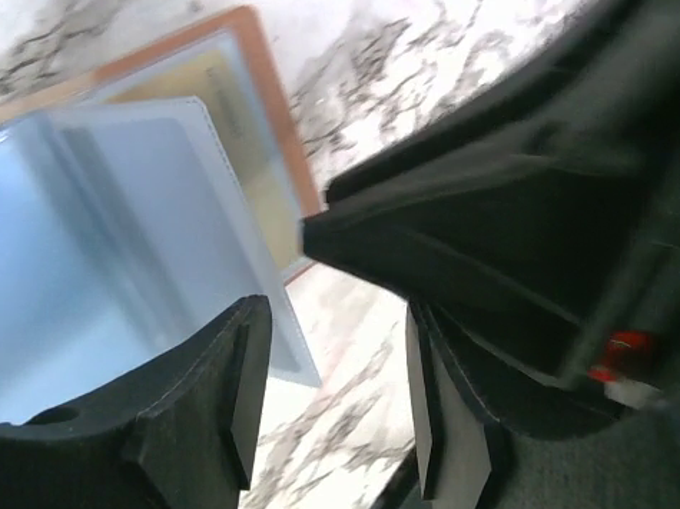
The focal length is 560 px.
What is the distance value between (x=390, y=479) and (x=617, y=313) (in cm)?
24.1

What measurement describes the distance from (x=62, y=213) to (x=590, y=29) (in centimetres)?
14.5

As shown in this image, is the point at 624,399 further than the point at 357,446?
No

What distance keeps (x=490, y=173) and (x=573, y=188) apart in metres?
0.02

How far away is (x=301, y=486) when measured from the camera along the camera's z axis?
274mm

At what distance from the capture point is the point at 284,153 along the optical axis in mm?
218

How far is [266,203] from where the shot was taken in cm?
21.7

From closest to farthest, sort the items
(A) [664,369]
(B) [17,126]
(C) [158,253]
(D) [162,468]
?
(D) [162,468] < (A) [664,369] < (B) [17,126] < (C) [158,253]

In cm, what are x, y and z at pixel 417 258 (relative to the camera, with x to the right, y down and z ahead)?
(2.0, 0.1, 14.3)

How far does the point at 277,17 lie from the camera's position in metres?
0.21

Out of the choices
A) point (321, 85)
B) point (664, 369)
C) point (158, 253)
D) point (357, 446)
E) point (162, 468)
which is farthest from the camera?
point (357, 446)

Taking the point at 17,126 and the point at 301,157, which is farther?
the point at 301,157

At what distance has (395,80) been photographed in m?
0.26

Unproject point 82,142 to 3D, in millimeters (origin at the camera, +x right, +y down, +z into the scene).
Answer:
(-73, -32, 160)

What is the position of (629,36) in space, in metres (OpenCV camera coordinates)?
(0.051, -0.038, 0.095)

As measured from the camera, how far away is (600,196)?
111 mm

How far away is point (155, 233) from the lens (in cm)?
17.3

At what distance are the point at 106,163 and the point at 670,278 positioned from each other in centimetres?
14.6

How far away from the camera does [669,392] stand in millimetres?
120

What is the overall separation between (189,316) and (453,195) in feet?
0.35

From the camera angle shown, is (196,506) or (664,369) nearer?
(196,506)

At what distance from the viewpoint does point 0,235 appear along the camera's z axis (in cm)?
15.3

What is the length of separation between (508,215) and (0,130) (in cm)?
13.5
